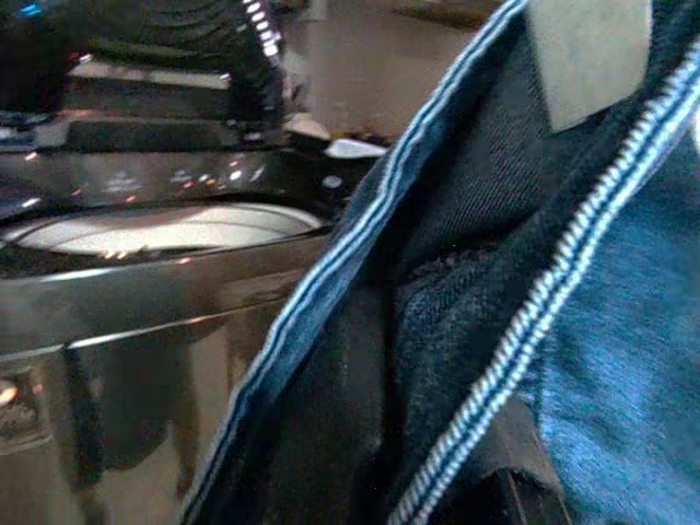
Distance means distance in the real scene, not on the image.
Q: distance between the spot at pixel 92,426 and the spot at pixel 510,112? ~33.3 cm
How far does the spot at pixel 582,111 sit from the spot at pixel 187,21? ~69.3 cm
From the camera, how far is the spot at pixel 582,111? ~7.0 cm
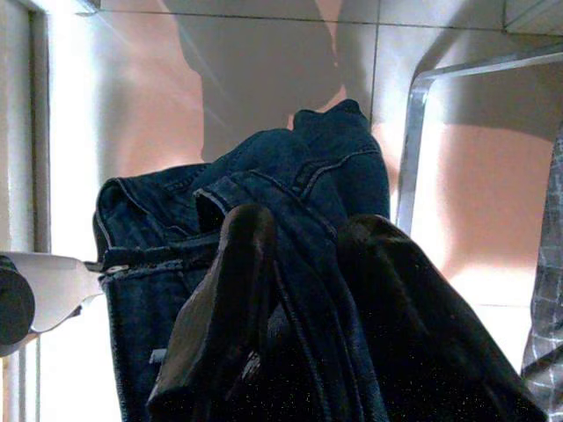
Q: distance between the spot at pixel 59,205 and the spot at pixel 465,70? ~70.2 cm
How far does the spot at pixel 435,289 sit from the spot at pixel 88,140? ~69.8 cm
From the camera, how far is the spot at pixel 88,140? ~63.8 cm
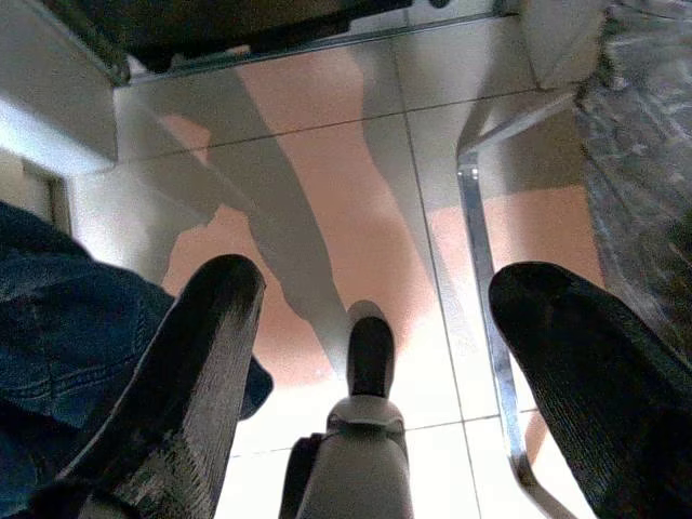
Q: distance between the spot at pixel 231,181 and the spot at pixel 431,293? ~36.3 cm
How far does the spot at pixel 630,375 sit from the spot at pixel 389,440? ~31.2 cm
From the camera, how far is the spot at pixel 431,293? ~66.0 cm
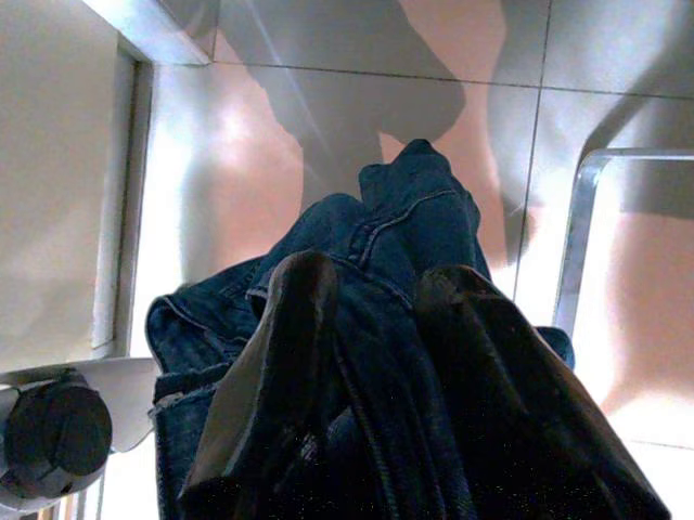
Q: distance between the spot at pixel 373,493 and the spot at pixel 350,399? ~1.7 cm
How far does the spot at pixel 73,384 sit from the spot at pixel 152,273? ~34.7 cm
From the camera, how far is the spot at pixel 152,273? ~67.8 cm
